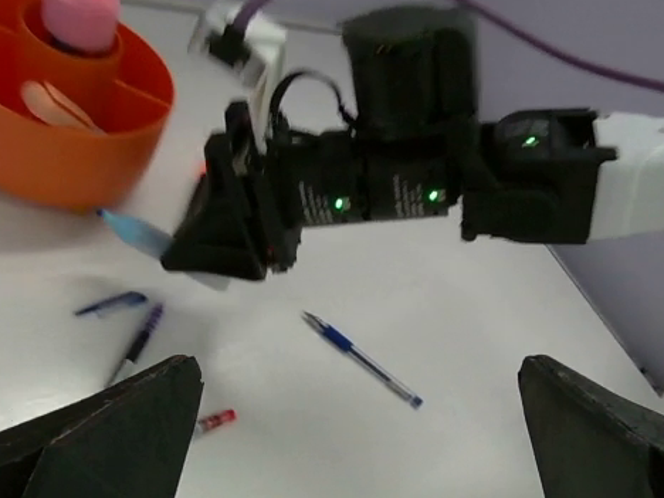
### The pink bottle near (81,9) — how far ahead of the fingertips along the approach axis?
The axial distance from the jaws to the pink bottle near (81,9) is 27.7 cm.

### Is the target, the pink bottle near (81,9), left or right of where the fingers are?
Measured against the claw, the pink bottle near (81,9) lies left.

